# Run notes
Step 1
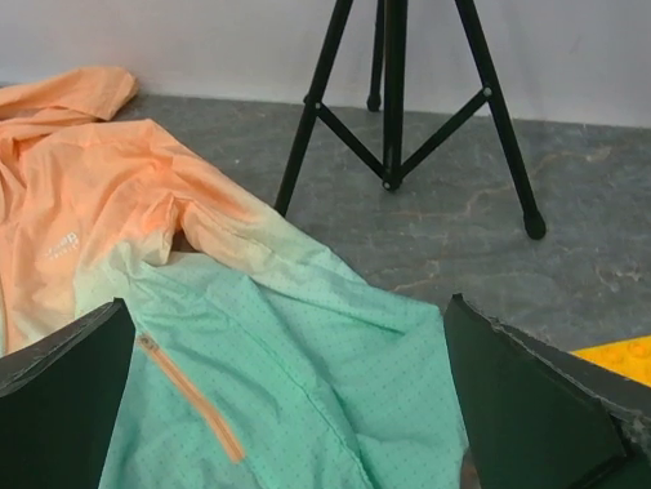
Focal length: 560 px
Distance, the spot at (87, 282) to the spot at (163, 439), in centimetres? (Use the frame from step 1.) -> roughly 16.9 cm
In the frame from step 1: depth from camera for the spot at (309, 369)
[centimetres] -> roughly 44.0 cm
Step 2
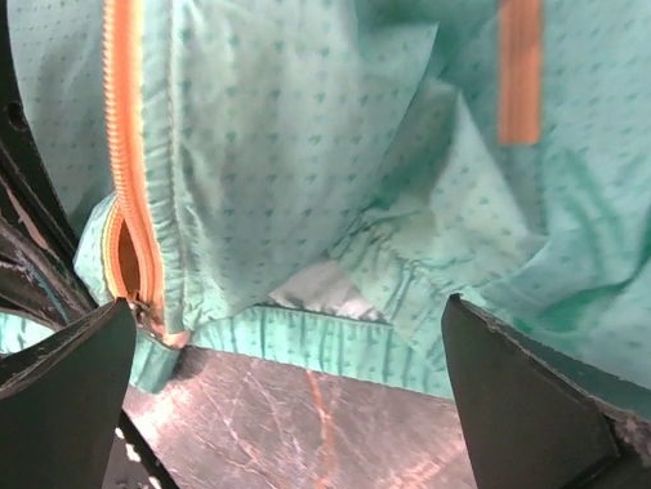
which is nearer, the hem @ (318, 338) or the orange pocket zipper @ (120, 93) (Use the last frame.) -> the orange pocket zipper
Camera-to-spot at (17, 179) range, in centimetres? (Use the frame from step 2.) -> roughly 17.5 cm
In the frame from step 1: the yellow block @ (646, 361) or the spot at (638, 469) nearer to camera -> the spot at (638, 469)
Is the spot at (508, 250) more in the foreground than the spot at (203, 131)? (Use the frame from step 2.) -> no
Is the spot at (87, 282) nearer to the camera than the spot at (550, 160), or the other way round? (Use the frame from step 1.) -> the spot at (87, 282)
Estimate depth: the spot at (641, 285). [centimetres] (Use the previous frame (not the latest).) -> roughly 50.7 cm
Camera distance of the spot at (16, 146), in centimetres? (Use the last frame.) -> roughly 17.5 cm
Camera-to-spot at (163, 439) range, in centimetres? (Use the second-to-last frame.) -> roughly 41.8 cm
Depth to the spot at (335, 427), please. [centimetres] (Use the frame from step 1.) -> roughly 40.6 cm
